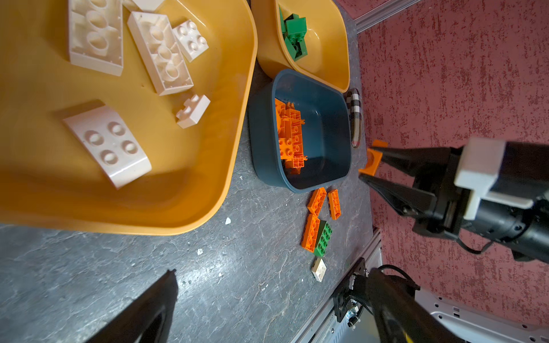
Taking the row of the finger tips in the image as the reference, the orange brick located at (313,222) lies above it.
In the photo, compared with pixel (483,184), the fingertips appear lower.
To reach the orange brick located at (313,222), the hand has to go right.
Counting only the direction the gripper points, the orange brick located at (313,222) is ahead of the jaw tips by 10 in.
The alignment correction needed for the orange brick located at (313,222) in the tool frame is 3 in to the right and 7 in down.
